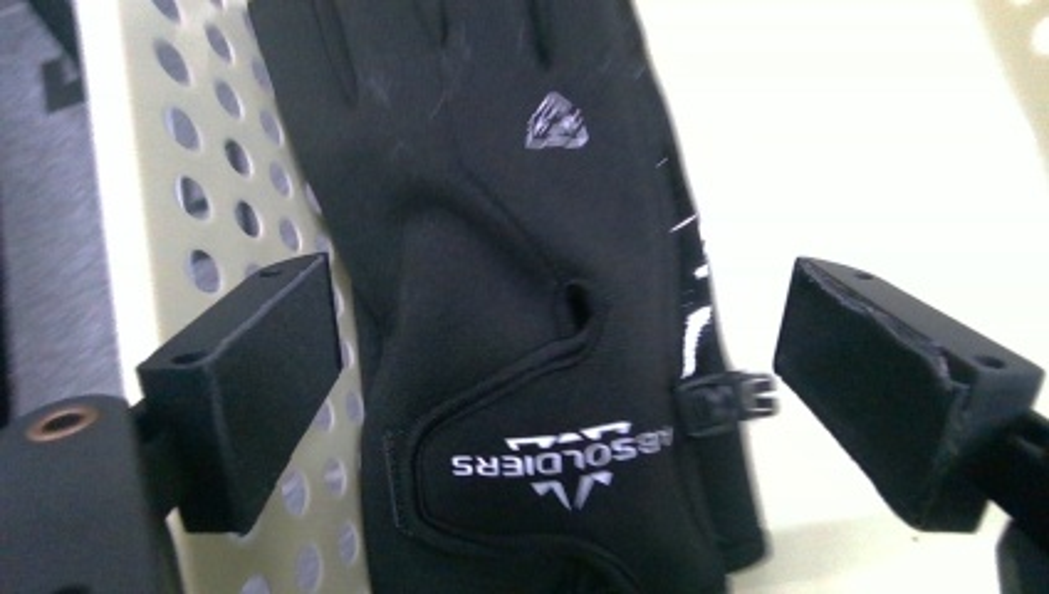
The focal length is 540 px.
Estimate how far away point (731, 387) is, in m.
0.13
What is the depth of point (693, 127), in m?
0.16
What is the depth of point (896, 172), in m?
0.15
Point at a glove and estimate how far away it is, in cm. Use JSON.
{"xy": [476, 117], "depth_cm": 12.9}
